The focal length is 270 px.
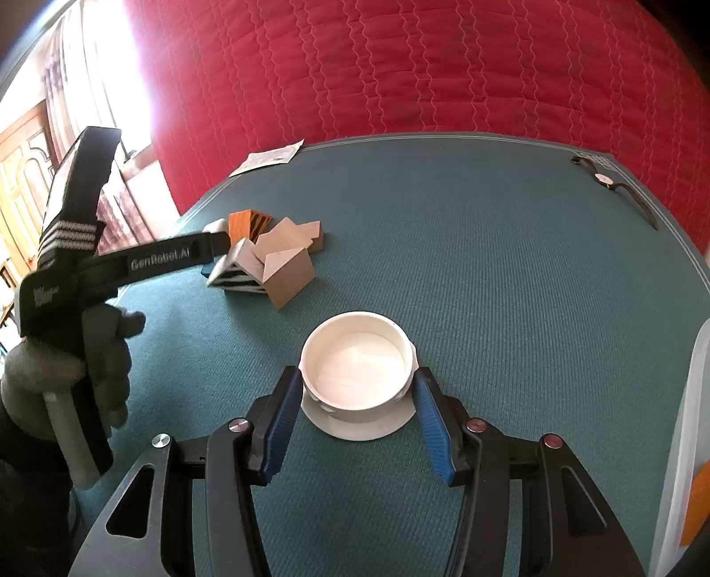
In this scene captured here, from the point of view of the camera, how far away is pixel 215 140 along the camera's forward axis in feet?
1.79

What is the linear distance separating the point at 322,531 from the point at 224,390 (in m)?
0.10

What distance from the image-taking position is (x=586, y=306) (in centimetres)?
13.3

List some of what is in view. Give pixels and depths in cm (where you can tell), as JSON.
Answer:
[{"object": "white round cup", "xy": [359, 346], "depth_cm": 13.1}, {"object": "clear plastic bin", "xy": [683, 443]}, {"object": "wristwatch", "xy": [604, 180]}, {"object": "red quilted bed", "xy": [443, 66]}]

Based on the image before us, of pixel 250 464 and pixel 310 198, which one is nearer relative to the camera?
pixel 250 464

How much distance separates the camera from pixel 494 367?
0.12 meters

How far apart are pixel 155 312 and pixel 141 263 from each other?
0.483 feet

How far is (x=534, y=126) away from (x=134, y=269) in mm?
577

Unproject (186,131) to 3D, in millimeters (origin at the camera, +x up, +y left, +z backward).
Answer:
(471, 467, -538)

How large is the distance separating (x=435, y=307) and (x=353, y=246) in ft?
0.29

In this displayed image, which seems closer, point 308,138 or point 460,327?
point 460,327

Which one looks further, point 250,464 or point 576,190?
point 576,190

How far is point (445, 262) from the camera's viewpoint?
0.602ft

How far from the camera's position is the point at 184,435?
0.425ft

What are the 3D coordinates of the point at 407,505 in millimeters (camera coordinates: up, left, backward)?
(-85, -21, -91)

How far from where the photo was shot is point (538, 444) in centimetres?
6.4

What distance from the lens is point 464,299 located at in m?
0.16

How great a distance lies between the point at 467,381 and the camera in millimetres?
125
